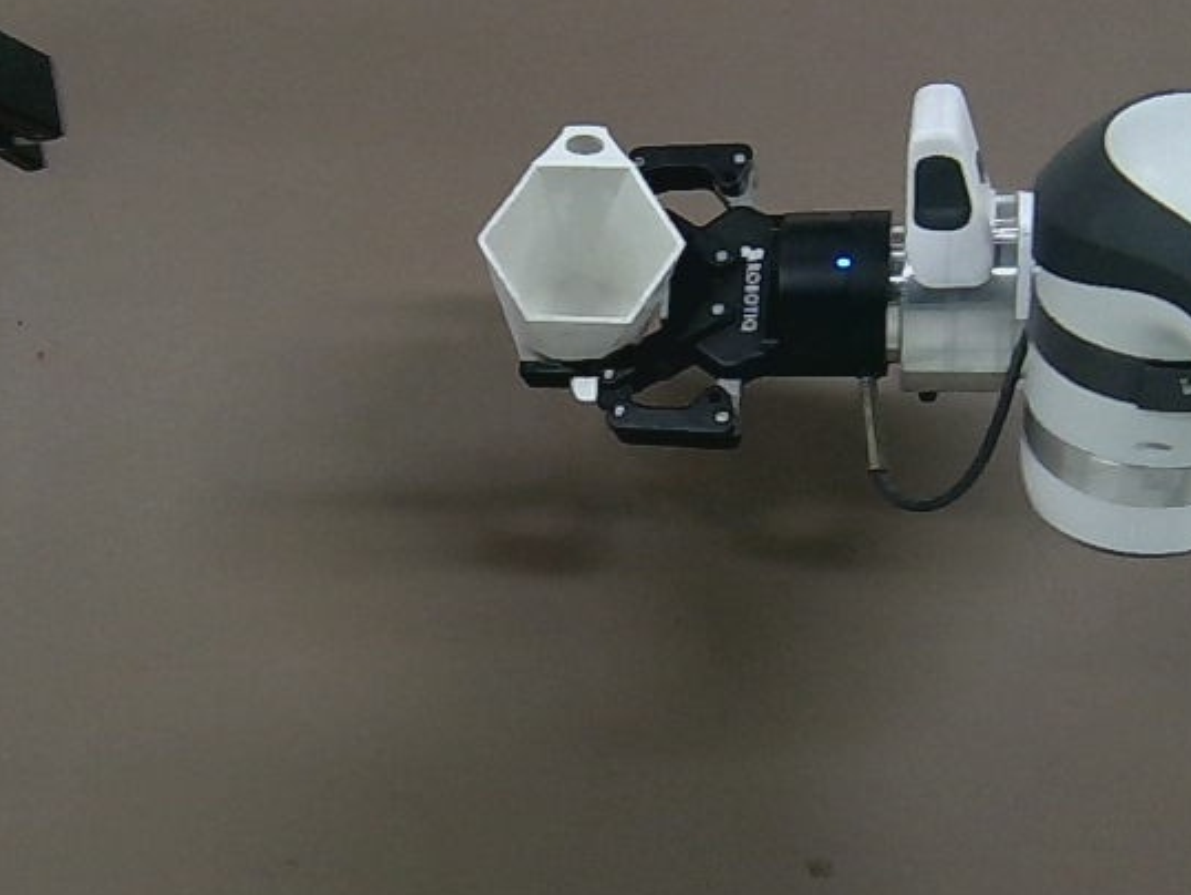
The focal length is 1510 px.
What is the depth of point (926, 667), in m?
0.848
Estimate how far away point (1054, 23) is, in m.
0.881
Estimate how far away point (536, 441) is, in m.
0.856
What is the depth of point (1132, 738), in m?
0.843
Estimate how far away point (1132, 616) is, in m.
0.849
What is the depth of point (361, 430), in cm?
85.6
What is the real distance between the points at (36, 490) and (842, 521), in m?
0.456
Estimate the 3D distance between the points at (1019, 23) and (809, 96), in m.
0.131
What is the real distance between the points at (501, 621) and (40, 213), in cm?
35.6
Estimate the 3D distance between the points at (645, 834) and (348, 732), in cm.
17.5
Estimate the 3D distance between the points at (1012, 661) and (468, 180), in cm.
41.4
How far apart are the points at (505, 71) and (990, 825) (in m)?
0.511
